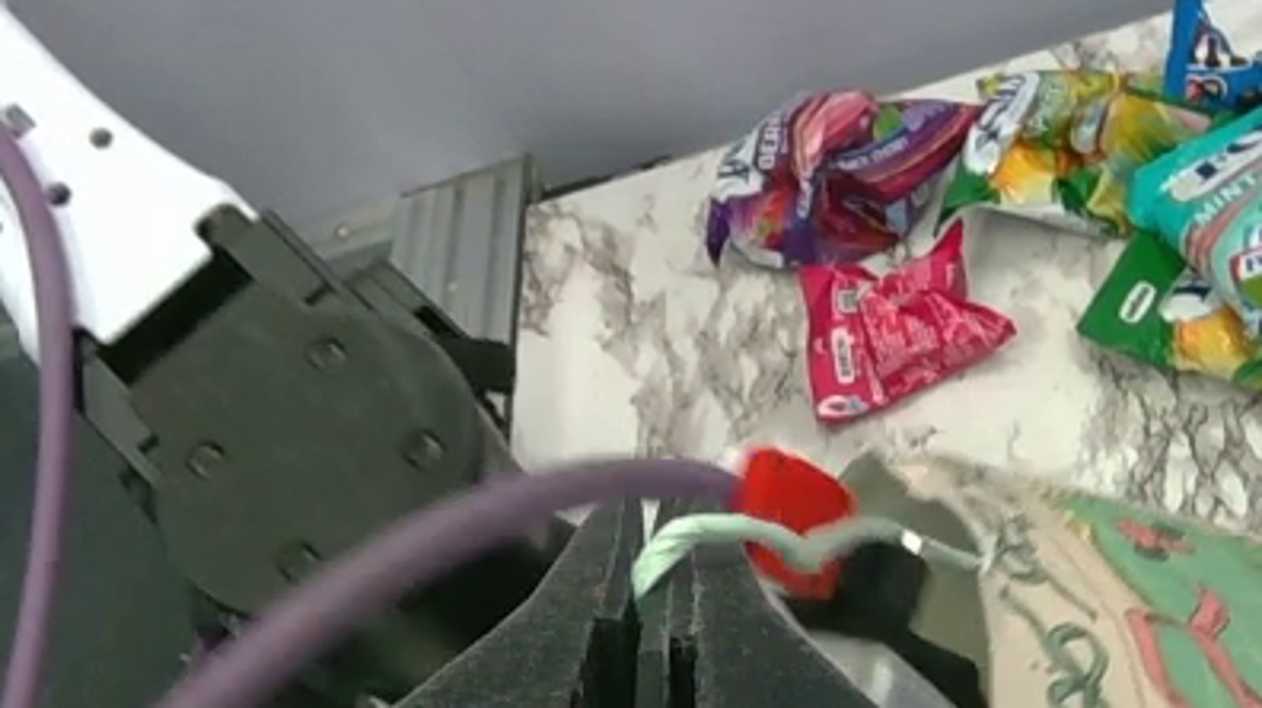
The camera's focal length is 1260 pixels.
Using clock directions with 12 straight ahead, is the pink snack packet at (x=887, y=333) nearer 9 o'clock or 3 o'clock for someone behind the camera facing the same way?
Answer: 3 o'clock
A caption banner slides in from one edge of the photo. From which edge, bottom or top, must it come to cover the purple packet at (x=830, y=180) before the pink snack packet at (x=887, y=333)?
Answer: top
